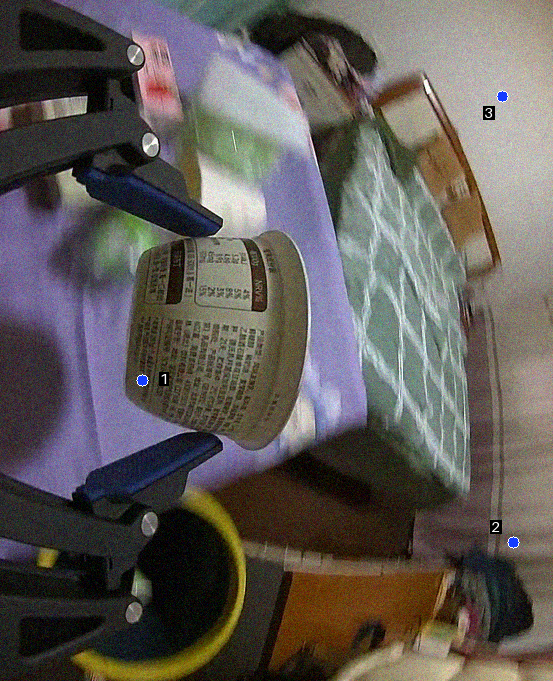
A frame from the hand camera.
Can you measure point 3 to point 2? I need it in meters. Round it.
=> 3.47 m.
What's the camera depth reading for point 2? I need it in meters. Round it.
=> 1.80 m.
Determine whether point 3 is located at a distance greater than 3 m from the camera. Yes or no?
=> No.
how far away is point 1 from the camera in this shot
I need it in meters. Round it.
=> 0.10 m.
